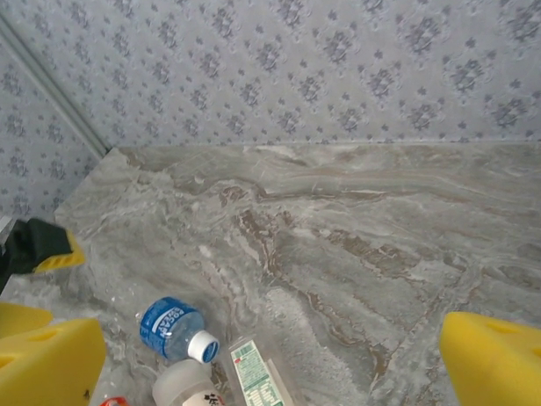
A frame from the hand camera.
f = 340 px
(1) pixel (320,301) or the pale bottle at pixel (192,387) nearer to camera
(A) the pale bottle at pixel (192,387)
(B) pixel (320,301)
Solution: A
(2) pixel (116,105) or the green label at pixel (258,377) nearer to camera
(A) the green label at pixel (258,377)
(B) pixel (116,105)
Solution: A
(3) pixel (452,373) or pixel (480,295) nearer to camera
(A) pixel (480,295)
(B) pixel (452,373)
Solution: B
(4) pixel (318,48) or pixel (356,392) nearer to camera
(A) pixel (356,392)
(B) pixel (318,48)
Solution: A
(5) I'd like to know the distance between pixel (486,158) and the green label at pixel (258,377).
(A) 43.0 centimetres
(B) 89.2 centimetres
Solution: A
